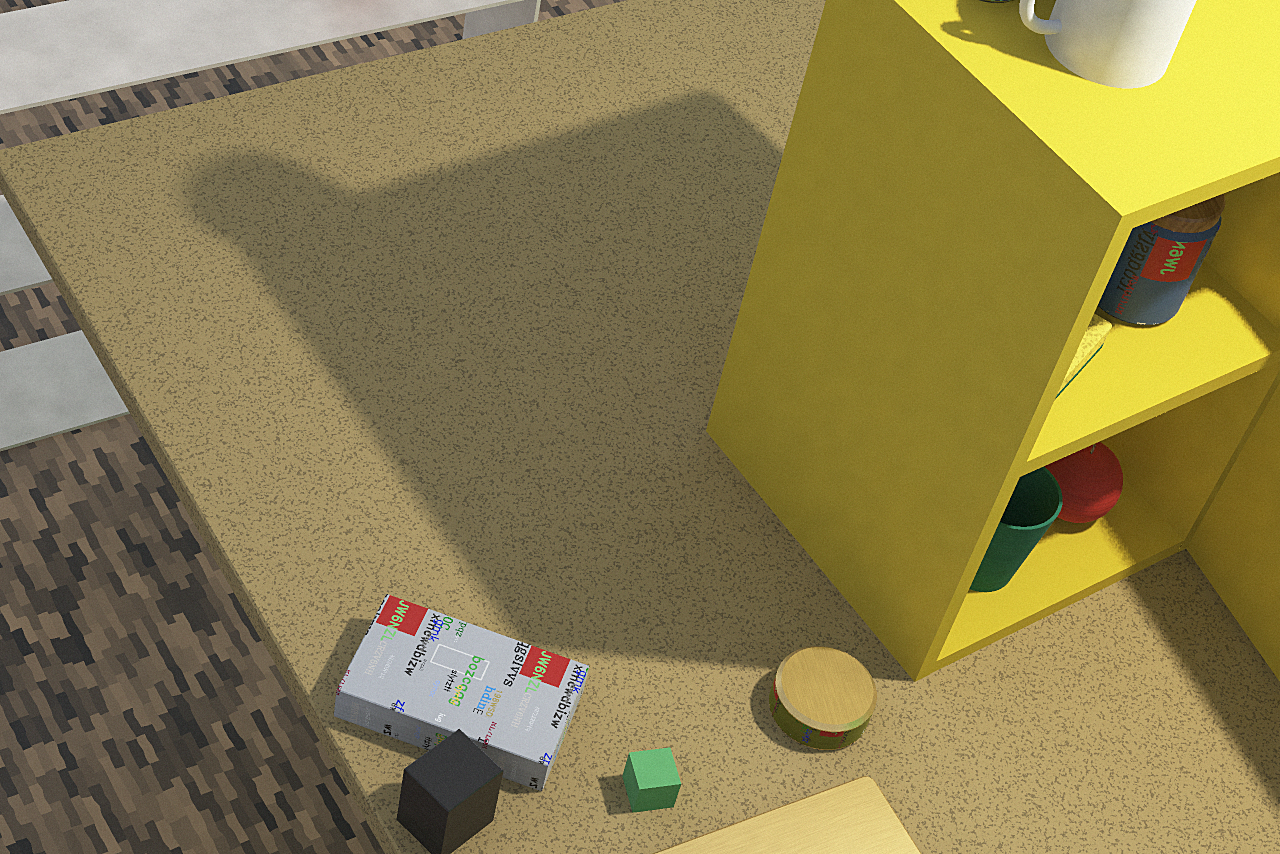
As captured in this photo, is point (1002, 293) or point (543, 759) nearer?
point (1002, 293)

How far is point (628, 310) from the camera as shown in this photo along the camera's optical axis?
2025mm

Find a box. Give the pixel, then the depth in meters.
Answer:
[461, 687], 1.653 meters

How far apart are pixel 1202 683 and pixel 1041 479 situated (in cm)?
23.0

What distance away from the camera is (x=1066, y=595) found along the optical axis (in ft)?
6.062

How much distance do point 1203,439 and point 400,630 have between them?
28.59 inches

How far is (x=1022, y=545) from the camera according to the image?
1.774 meters

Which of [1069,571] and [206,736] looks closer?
[1069,571]

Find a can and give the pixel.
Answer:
[822,697]

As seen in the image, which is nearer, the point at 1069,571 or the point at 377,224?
the point at 1069,571

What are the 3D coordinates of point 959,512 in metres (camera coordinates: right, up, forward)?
(0.251, -0.067, 1.647)

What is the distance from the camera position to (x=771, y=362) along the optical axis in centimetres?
180.4

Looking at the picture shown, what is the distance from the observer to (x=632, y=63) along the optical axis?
7.497ft

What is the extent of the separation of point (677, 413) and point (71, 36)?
94.7 centimetres

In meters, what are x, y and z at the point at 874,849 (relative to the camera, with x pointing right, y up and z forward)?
(0.184, -0.331, 1.645)

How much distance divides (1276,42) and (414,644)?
80.6cm

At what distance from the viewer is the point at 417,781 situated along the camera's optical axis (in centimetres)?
154.9

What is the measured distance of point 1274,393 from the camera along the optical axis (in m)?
1.776

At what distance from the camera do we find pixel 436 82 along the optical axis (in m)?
2.208
